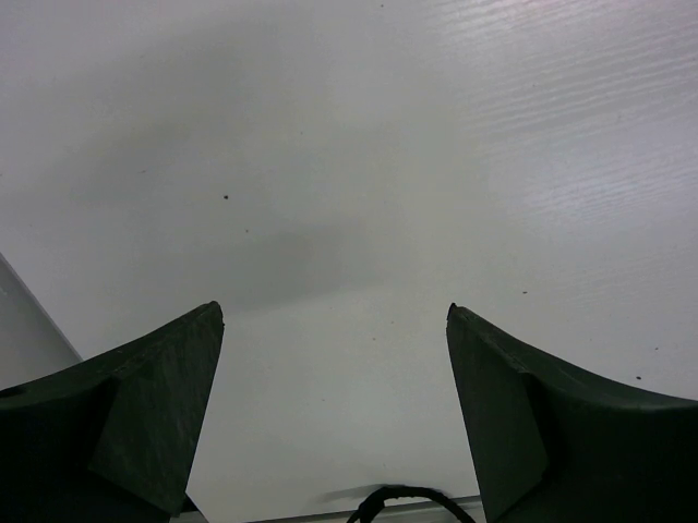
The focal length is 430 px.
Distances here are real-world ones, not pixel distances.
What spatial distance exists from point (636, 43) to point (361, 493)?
383mm

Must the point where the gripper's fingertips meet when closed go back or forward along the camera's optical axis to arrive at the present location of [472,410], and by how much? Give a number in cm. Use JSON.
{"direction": "back", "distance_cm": 3.0}

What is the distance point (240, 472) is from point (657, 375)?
0.343 meters

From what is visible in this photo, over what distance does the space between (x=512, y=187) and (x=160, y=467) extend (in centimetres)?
21.5

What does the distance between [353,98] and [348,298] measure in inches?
4.92

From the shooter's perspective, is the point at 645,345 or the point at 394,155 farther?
the point at 645,345

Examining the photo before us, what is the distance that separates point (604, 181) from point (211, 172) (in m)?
0.223

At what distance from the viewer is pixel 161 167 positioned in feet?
0.820

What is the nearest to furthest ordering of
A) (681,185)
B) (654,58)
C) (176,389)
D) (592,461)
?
(592,461) → (176,389) → (654,58) → (681,185)

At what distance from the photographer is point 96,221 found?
27.0 centimetres

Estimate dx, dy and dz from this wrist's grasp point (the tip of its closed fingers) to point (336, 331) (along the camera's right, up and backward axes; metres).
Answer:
(-0.005, -0.030, -0.148)

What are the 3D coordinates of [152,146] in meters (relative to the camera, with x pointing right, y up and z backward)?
(-0.116, 0.066, -0.244)

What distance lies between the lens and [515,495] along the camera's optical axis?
3.52 inches

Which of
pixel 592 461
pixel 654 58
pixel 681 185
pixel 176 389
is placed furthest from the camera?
pixel 681 185

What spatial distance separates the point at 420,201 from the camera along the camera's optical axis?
248 mm

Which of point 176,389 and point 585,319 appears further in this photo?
point 585,319

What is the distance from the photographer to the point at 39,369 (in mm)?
387

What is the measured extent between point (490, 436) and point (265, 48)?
0.667 feet

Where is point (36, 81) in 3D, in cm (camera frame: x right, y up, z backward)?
(-17.3, 9.9, -23.1)

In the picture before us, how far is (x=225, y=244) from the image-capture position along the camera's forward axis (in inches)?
10.69

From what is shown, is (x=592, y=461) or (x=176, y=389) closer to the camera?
(x=592, y=461)

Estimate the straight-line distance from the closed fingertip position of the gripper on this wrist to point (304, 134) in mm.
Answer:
125

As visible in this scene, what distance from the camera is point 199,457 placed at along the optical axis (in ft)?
1.229

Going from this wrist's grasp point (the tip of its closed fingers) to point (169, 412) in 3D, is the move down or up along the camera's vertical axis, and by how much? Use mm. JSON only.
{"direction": "down", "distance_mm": 19}

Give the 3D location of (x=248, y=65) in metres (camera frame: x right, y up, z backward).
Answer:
(-0.054, 0.102, -0.220)

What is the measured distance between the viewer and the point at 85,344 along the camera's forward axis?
32.1cm

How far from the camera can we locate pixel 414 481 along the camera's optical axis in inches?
14.57
